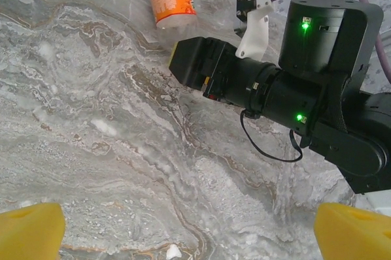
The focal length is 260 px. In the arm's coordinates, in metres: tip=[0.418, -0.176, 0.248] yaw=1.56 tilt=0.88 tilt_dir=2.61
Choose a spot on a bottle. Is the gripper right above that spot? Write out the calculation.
Bottle: pixel (174, 4)
Where the gripper would land: (83, 204)
Gap right in the picture: about 0.078 m
Gap up in the picture: about 0.253 m
Picture right, in the arm's axes = (cos(yaw), sin(yaw)) = (cos(1.56), sin(1.56)) = (0.011, 1.000)
Picture up, in the arm's axes = (-sin(yaw), cos(yaw)) = (-1.000, 0.011)
Move = gap right * picture right + gap up * picture up = 0.078 * (0.011, 1.000) + 0.253 * (-1.000, 0.011) = (-0.252, 0.081) m
Target = tip + move = (0.418, -0.176) + (-0.252, 0.081) = (0.166, -0.095) m
Length of the move = sqrt((-0.252)^2 + 0.081^2) = 0.265 m
Lined up (within 0.02 m)? 0.265 >= 0.02, so no
